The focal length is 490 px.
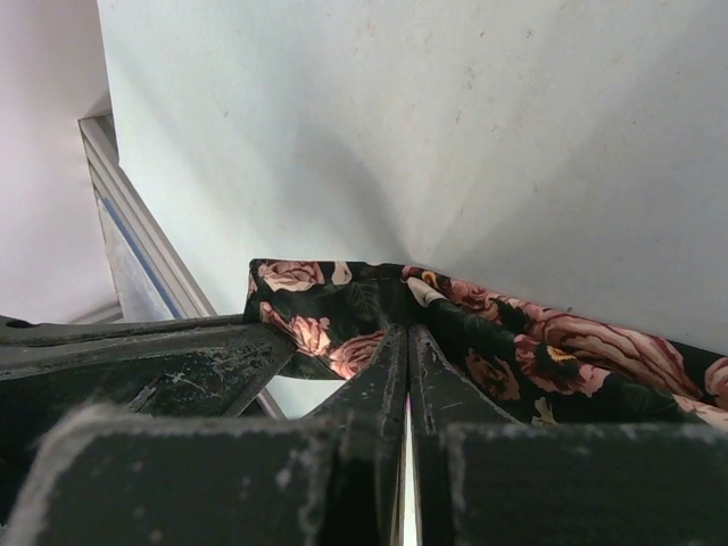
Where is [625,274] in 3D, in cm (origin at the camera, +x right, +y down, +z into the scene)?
(5.2, 0.0, 9.3)

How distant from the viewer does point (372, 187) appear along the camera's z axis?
146 millimetres

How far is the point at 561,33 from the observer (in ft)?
0.28

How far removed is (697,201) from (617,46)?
30 millimetres

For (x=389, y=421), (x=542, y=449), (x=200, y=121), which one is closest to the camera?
(x=542, y=449)

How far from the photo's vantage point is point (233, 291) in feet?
0.91

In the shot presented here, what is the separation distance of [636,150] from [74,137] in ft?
1.48

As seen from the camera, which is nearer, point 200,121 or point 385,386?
point 385,386

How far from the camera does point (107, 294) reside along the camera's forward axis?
594 millimetres

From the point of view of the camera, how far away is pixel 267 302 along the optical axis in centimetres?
14.4

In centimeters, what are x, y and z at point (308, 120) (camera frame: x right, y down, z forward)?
(-1.7, -4.9, 16.0)

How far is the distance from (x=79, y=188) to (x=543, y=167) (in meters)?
0.47

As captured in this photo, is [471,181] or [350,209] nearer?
[471,181]

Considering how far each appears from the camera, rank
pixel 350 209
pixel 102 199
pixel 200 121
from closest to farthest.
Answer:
1. pixel 350 209
2. pixel 200 121
3. pixel 102 199

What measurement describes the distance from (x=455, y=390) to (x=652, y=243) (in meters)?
0.05

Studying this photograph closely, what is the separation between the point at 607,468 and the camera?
31 mm

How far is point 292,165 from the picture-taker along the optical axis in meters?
0.18

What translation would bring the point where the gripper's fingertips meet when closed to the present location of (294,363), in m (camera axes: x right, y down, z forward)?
(-0.034, 0.009, 0.002)

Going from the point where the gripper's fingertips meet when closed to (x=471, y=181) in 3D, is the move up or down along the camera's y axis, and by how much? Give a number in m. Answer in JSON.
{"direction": "up", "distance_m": 0.040}

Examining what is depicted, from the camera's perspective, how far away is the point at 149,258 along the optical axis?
40.0 cm

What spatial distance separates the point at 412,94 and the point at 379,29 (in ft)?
0.06

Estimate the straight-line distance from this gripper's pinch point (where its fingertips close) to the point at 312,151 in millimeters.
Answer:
68

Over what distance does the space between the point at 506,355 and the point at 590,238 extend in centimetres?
3.3

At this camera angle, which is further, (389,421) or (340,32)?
(340,32)

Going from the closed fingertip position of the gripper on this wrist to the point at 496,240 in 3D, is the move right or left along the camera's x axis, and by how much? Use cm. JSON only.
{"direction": "right", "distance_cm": 1.9}

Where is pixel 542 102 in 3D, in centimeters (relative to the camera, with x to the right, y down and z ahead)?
(3.5, -3.4, 9.4)

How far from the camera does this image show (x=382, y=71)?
12.5cm
